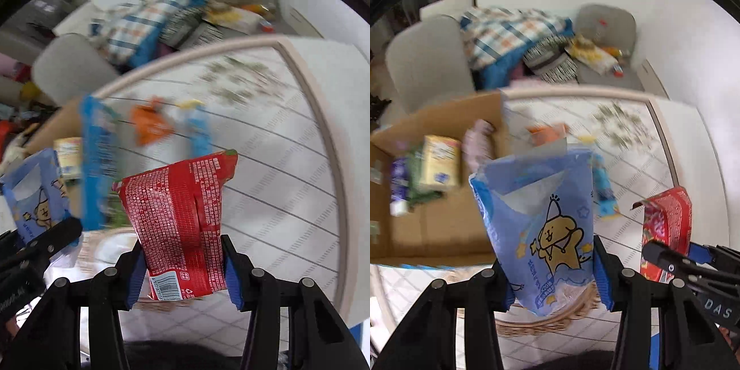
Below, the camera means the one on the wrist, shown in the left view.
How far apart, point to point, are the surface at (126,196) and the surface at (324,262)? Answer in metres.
0.336
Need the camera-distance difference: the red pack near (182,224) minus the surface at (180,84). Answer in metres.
-0.244
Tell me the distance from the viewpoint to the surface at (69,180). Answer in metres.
0.406
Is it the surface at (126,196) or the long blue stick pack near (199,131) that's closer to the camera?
surface at (126,196)
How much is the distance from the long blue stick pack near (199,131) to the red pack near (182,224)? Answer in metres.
0.253
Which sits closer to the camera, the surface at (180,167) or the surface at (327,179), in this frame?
surface at (180,167)
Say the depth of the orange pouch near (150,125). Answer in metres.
0.323
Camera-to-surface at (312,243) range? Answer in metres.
0.232
